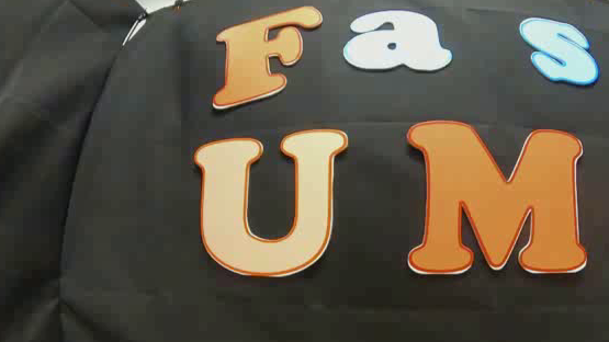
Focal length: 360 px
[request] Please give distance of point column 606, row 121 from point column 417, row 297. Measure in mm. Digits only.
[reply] 622
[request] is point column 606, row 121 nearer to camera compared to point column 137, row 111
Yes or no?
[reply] yes
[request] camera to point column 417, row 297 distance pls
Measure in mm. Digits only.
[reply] 572
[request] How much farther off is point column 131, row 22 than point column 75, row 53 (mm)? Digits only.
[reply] 207
